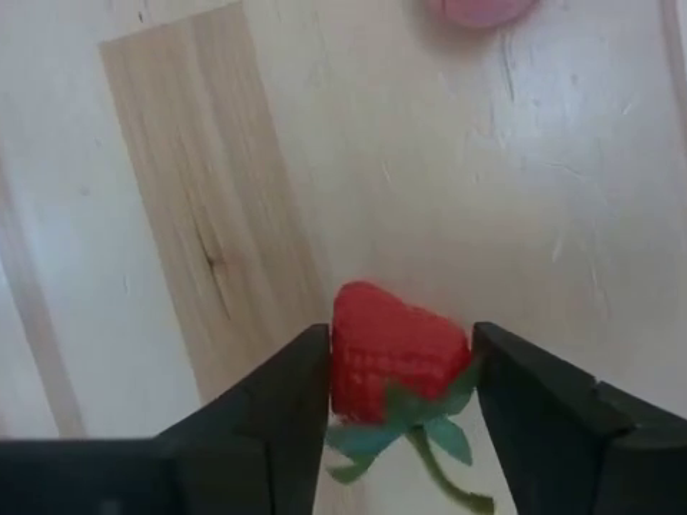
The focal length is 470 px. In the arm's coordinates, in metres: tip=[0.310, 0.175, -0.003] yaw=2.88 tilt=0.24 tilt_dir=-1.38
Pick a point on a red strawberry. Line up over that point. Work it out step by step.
Red strawberry: pixel (392, 355)
Going straight down, the gripper lands at: (403, 339)
Error right in the image ≈ -0.002 m
Error up in the image ≈ 0.000 m
Image right, in the arm's axes = (cos(yaw), sin(yaw)) = (cos(2.88), sin(2.88)) = (-0.966, 0.259)
Image up, in the arm's axes = (-sin(yaw), cos(yaw)) = (-0.259, -0.966)
Move = error right · image right + error up · image up = -0.002 · (-0.966, 0.259) + 0.000 · (-0.259, -0.966) = (0.002, -0.001) m
Goal = tip + move = (0.310, 0.175) + (0.002, -0.001) = (0.312, 0.174) m
Length of the move = √(0.002² + (-0.001)²) = 0.002 m
Lined up to begin with (within 0.02 m)? 0.002 < 0.02, so yes
